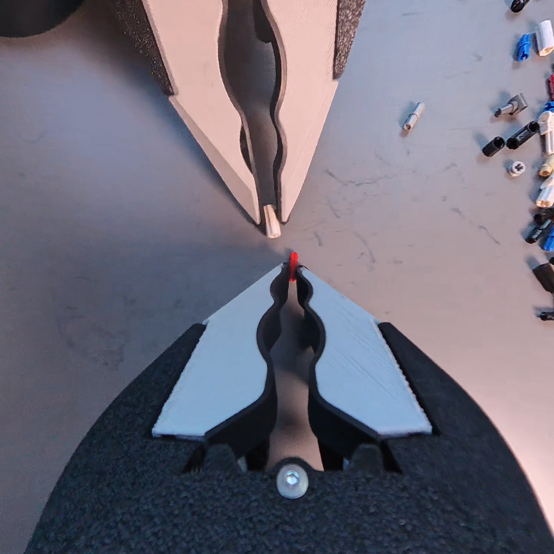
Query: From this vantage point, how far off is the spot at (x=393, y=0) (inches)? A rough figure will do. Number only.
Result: 7
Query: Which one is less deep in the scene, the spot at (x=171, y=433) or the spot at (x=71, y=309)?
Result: spot at (x=171, y=433)
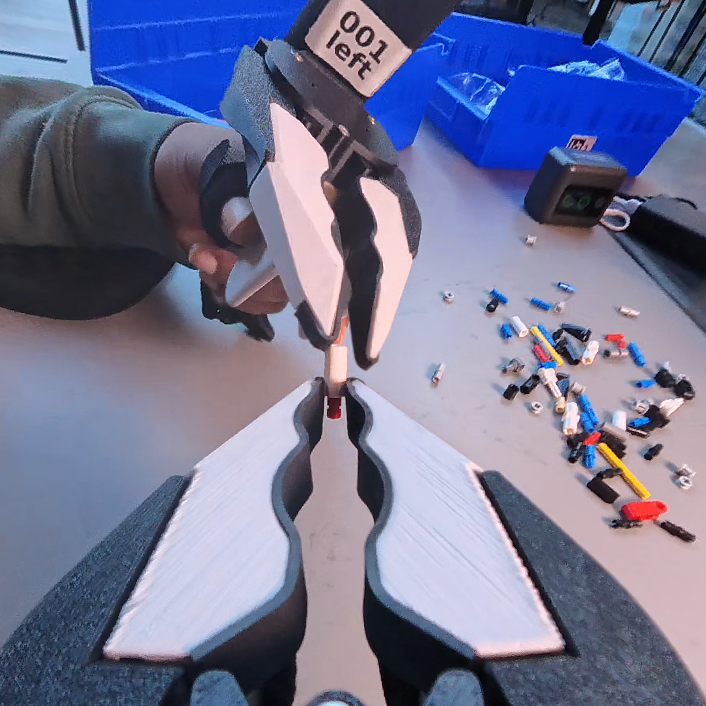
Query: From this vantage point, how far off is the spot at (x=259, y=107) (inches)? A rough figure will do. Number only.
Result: 7
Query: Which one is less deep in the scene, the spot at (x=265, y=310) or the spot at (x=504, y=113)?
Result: spot at (x=265, y=310)
